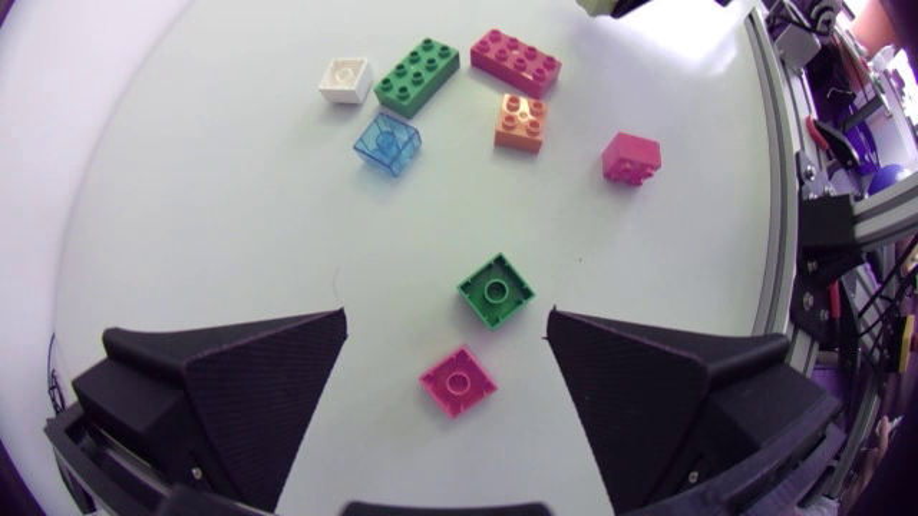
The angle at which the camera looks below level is 81 degrees.
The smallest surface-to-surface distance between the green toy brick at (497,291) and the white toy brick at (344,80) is 5.8 inches.
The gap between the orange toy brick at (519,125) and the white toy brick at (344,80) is 3.9 inches.
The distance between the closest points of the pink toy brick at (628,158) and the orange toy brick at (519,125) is 1.8 inches.
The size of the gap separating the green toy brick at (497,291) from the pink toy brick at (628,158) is 3.6 inches.
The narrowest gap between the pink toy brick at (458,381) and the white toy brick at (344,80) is 7.1 inches.
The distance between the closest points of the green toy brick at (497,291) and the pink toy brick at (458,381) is 0.7 inches.
